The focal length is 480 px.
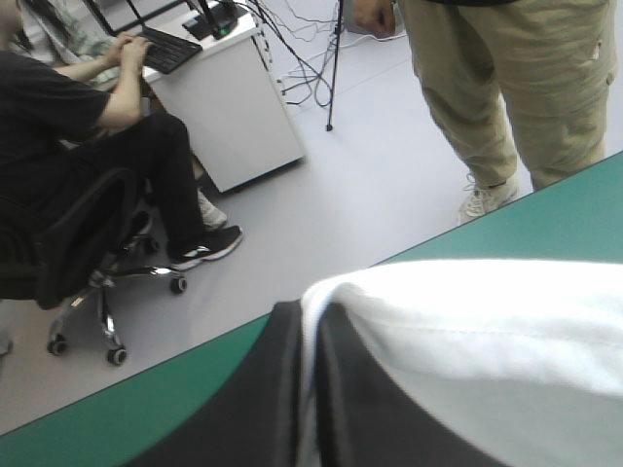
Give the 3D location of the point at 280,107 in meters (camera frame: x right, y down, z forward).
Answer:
(-0.107, -0.402, 1.895)

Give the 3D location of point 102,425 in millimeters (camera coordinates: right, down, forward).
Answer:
(-206, 217, 487)

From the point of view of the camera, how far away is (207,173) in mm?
2025

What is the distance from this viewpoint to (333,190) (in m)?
1.906

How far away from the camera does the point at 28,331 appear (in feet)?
6.424

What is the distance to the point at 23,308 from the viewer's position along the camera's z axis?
2.074 m

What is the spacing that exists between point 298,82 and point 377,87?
46.6cm

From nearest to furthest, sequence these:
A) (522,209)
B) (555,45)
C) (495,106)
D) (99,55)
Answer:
1. (522,209)
2. (555,45)
3. (495,106)
4. (99,55)

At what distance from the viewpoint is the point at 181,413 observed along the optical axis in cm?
46.7

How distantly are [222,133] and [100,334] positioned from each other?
883 millimetres

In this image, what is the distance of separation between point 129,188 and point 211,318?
1.711 ft

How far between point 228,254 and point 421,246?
138.8 cm

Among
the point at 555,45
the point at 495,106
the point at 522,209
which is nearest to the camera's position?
the point at 522,209

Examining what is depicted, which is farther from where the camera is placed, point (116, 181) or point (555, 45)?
point (116, 181)

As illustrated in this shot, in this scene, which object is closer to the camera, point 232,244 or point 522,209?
point 522,209

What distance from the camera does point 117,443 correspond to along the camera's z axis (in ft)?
1.531

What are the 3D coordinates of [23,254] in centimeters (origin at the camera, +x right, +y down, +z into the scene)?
(-74.9, 11.9, 128.3)

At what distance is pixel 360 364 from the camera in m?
0.086

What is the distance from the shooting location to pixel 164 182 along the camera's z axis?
1583 millimetres

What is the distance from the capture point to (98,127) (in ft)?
4.041

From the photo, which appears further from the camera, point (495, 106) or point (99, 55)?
point (99, 55)

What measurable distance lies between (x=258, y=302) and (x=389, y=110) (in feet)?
3.507

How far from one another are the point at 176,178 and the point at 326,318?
5.111 ft
